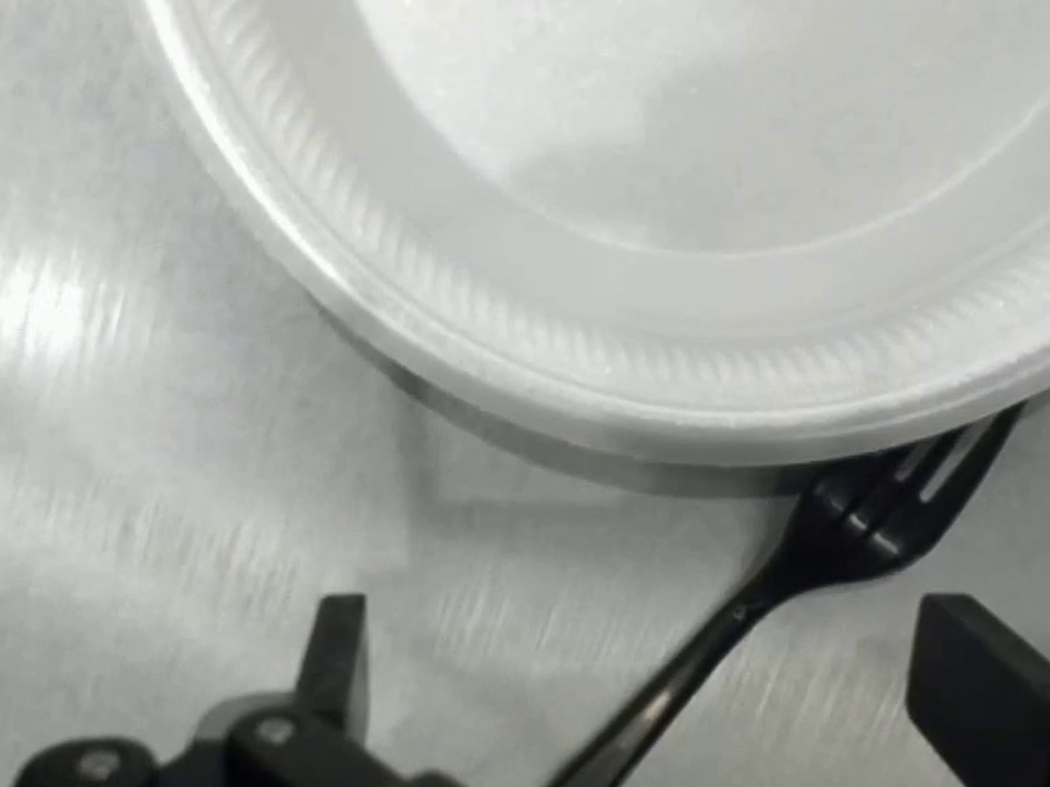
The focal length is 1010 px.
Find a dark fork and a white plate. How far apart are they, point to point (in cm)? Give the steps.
Dark fork: pixel (872, 514), depth: about 20.9 cm
White plate: pixel (732, 229), depth: about 19.7 cm
Difference in the image plane: about 6.5 cm
Depth difference = 20.9 - 19.7 = 1.2 cm
Distance = sqrt(difference in the image plane^2 + depth difference^2) = sqrt(6.5^2 + 1.2^2) = 6.6 cm
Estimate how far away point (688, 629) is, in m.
0.220
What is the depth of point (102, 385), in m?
0.204
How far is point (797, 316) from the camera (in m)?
0.195
